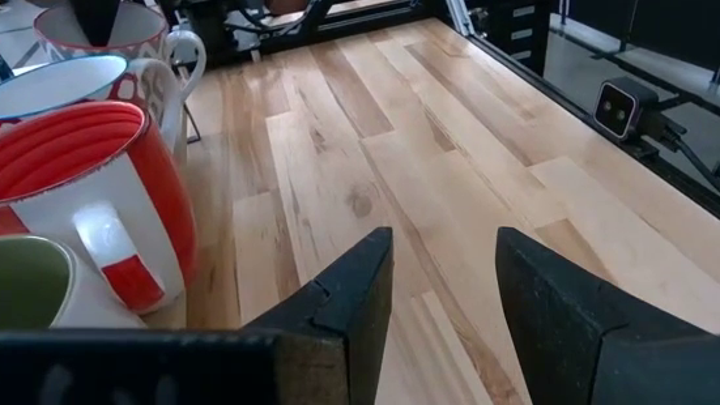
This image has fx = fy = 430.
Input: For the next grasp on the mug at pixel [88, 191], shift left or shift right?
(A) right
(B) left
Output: B
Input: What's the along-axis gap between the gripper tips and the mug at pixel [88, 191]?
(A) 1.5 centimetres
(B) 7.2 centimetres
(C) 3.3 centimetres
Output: B
